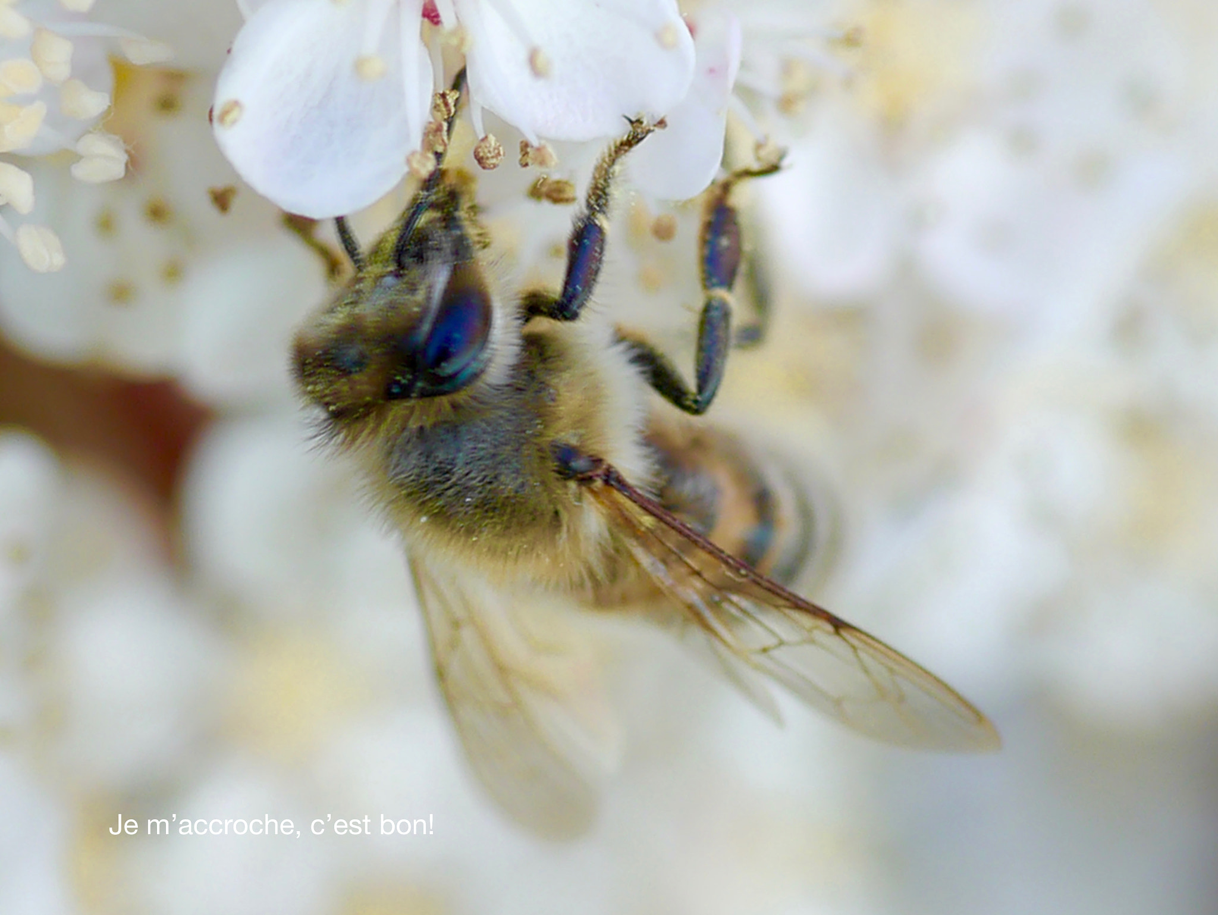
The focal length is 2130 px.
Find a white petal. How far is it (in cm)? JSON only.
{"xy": [694, 119], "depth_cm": 4.0}
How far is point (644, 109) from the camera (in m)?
0.04
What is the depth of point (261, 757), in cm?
5.9
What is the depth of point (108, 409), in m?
0.05
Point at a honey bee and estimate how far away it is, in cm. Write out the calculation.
Pixel: (580, 496)
Edge pixels: (342, 222), (909, 746)
Span in pixels = √((909 − 342)² + (746 − 222)²) = 772 px
Real span ≈ 1.5 cm
Depth = focal length × real span / span in pixels = 2130 × 1.5 / 772 = 4.1 cm
